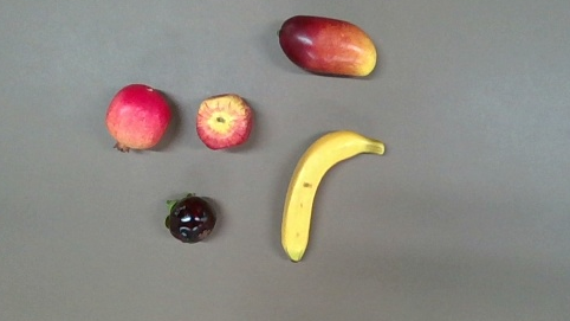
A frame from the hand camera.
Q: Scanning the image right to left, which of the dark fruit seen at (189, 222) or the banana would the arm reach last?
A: the dark fruit
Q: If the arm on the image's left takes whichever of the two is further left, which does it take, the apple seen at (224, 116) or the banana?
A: the apple
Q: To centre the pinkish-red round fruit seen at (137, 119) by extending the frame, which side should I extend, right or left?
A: left
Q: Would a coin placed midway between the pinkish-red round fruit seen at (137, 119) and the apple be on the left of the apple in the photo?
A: yes
